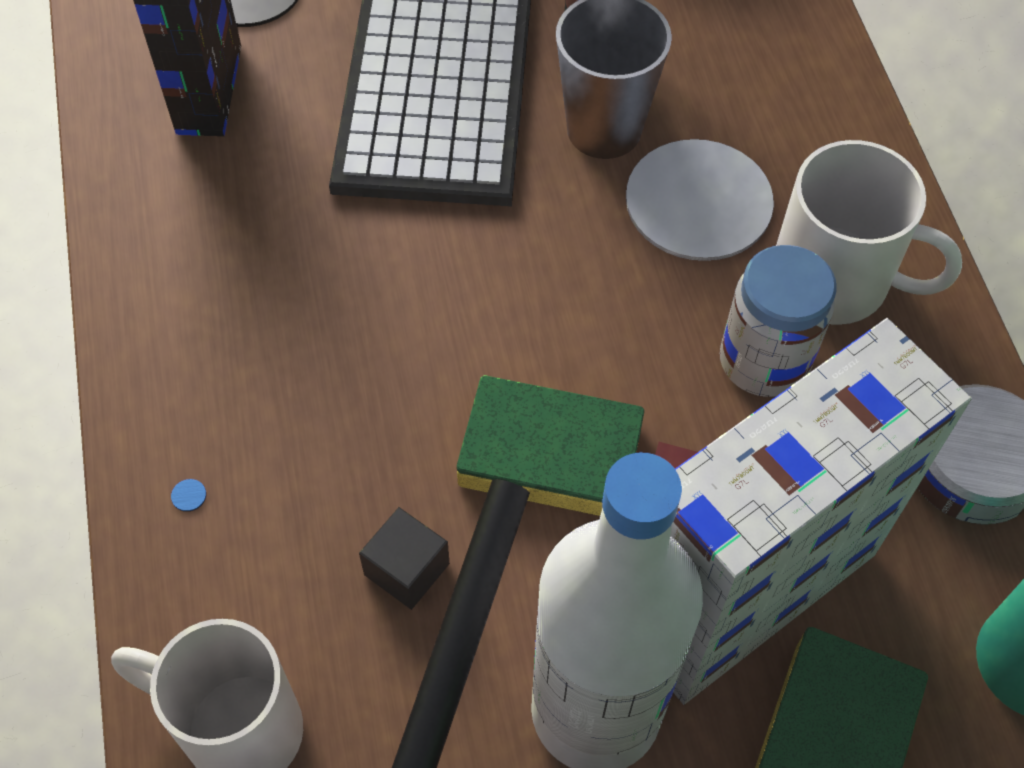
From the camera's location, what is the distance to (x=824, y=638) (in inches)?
30.90

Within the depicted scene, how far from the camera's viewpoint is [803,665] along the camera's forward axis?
0.777 metres

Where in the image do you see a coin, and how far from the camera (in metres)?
(188,495), 0.859 metres

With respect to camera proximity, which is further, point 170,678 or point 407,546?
point 407,546

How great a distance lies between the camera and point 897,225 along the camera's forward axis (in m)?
0.912

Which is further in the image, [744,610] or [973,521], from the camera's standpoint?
[973,521]

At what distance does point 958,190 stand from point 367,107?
137.5 centimetres

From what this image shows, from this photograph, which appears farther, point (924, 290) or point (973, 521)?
point (924, 290)

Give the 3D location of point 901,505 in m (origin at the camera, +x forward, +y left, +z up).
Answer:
(0.769, -0.219, -0.068)

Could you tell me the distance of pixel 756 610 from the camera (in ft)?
2.361

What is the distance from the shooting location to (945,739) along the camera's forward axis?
788 mm

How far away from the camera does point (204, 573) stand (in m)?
0.835

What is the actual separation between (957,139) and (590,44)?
53.70 inches

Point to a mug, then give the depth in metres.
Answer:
(863, 209), 0.935 metres

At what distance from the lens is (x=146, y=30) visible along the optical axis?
0.911 meters

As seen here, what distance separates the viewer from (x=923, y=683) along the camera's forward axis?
77.2 centimetres

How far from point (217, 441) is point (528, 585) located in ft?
0.730

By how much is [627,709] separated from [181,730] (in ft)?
0.841

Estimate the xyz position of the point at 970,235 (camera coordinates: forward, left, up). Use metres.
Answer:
(2.071, -0.695, 0.225)
